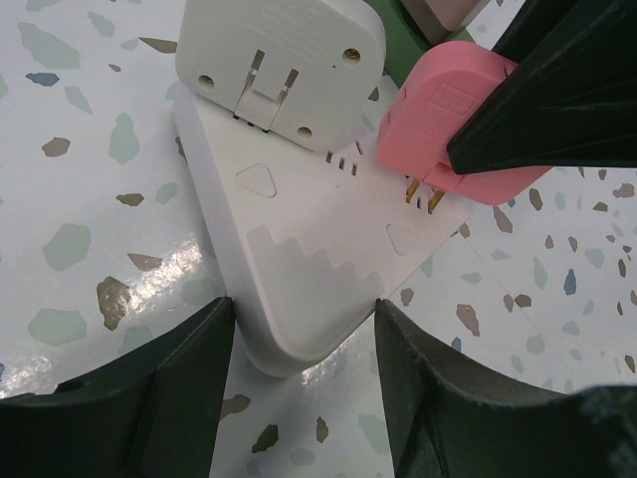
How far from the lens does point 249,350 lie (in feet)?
0.446

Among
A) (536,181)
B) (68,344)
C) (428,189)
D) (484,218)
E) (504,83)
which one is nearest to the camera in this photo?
(504,83)

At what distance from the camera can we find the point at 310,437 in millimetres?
169

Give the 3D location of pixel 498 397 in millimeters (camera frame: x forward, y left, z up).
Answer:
(59, -26, -24)

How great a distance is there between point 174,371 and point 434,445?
5.7cm

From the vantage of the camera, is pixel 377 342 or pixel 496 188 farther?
pixel 496 188

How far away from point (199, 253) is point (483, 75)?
0.130 m

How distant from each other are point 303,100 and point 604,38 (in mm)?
90

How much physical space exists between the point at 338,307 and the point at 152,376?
74mm

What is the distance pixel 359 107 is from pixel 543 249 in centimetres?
18.5

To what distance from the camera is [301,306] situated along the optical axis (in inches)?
5.25

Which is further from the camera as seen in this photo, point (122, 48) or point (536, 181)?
point (536, 181)

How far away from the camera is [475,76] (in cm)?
12.3

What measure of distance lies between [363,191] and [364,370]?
8.6 centimetres

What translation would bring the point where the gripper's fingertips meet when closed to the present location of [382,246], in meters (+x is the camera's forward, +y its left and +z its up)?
(0.013, -0.032, 0.023)

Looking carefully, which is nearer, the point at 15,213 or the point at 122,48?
the point at 15,213

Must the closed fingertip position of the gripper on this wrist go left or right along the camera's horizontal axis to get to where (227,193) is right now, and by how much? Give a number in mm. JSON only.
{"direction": "left", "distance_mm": 27}

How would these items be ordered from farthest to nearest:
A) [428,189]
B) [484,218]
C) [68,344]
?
[484,218]
[428,189]
[68,344]

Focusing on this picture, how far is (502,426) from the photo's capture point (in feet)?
0.152

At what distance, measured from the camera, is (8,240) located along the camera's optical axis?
0.145 metres

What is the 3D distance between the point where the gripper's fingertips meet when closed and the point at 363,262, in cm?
2.9

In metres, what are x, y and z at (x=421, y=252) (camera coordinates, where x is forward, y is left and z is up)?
(0.170, -0.042, -0.004)

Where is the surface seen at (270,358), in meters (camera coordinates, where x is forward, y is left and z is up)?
(0.128, 0.018, -0.038)

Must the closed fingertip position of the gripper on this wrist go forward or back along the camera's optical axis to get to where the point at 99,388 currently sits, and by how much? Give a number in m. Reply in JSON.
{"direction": "back", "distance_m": 0.079}

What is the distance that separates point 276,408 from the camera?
16.7 centimetres

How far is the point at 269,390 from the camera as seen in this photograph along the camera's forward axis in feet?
0.549

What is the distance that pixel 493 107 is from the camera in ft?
0.406
